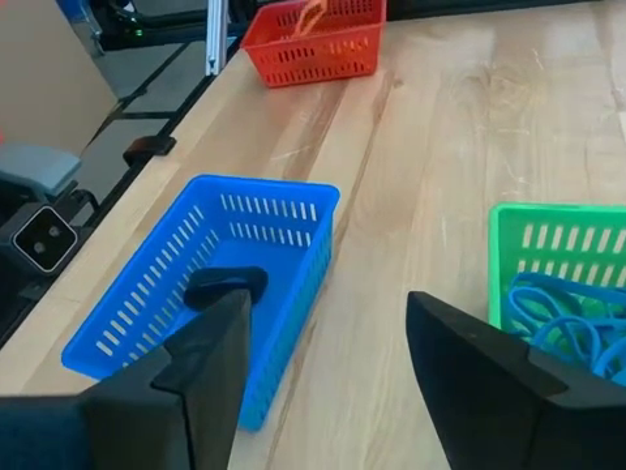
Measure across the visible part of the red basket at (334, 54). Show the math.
True size ~ 14.2 cm
Opposite edges: (244, 49), (382, 32)
Apparent size = sqrt((382 - 244)**2 + (49 - 32)**2) = 139 px
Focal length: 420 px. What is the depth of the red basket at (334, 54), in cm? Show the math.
Depth = focal length * true size / apparent size = 420 * 14.2 / 139 = 42.9 cm
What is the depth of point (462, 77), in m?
0.41
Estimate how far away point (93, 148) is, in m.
2.22
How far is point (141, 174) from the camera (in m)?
0.43
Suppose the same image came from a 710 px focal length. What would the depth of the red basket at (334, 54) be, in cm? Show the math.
Depth = focal length * true size / apparent size = 710 * 14.2 / 139 = 72.5 cm
